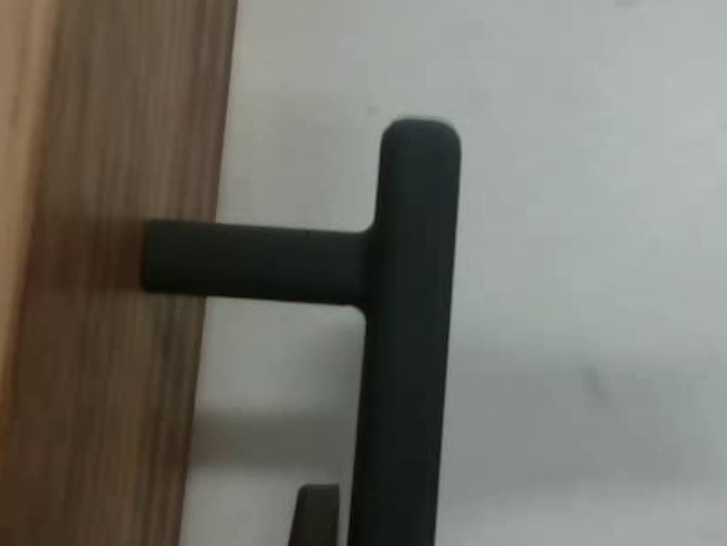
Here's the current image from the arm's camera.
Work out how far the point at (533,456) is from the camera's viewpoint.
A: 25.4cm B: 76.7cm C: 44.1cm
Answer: A
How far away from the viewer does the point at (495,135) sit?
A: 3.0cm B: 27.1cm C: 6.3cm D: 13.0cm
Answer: B
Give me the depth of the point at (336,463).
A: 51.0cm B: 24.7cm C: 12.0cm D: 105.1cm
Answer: B
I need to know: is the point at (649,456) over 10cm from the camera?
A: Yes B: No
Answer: A
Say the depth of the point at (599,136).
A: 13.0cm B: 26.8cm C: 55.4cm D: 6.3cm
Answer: B
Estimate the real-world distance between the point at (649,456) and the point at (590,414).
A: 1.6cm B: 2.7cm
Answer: A
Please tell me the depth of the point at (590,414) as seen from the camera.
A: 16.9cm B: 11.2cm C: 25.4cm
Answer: C
